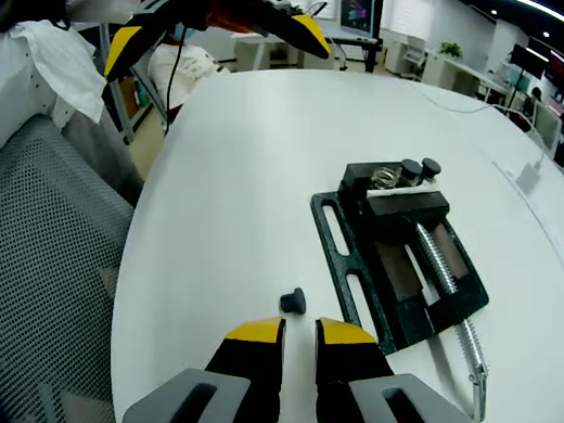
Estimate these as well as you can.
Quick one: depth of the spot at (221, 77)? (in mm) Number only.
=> 502
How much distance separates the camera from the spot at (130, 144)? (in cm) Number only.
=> 164.2
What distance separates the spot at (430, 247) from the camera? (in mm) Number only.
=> 140
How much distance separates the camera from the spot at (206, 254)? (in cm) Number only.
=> 17.8
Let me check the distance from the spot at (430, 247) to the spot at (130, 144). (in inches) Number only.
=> 85.3
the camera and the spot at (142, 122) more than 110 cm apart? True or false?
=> true
